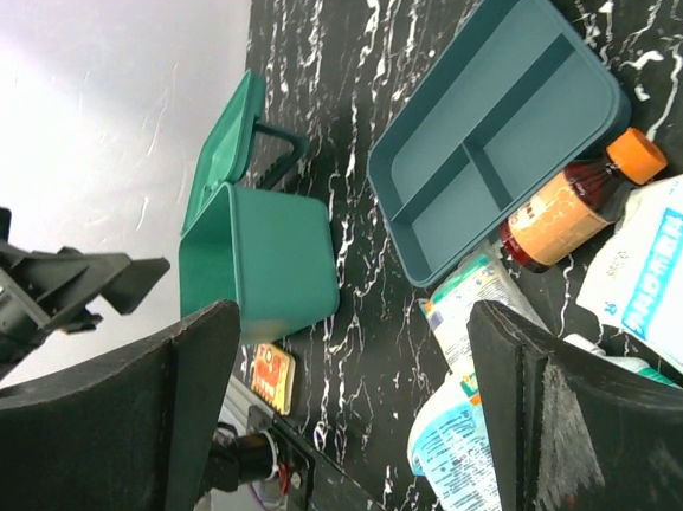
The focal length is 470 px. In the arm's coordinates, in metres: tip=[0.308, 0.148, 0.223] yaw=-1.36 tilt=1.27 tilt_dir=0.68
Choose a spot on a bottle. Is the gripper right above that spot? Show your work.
Bottle: at (582, 199)
Spot straight below the gripper: (631, 310)
Error right in the image: about -0.012 m
Error up in the image: about 0.063 m
Image right, in the arm's axes = (cos(yaw), sin(yaw)) = (cos(-1.36), sin(-1.36)) = (0.209, -0.978)
Image up, in the arm's axes = (-sin(yaw), cos(yaw)) = (0.978, 0.209)
Move = error right * image right + error up * image up = -0.012 * (0.209, -0.978) + 0.063 * (0.978, 0.209) = (0.059, 0.025) m
Goal = tip + move = (0.308, 0.148) + (0.059, 0.025) = (0.367, 0.173) m
Distance to move = sqrt(0.059^2 + 0.025^2) = 0.064 m
Lined up (within 0.02 m)? 0.064 >= 0.02, so no
